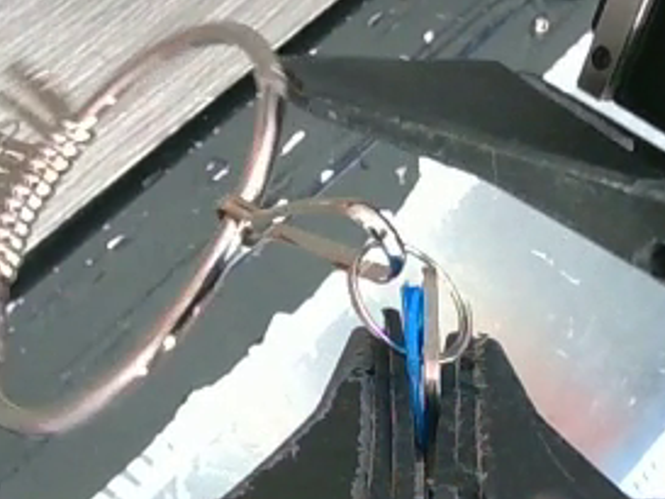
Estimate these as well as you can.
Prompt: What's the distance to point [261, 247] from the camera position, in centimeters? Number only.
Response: 46.0

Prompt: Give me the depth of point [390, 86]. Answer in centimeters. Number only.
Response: 18.2

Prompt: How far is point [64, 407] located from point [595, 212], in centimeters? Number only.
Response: 29.8

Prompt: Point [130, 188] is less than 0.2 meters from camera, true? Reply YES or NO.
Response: NO

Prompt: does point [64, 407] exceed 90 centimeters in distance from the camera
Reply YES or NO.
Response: NO

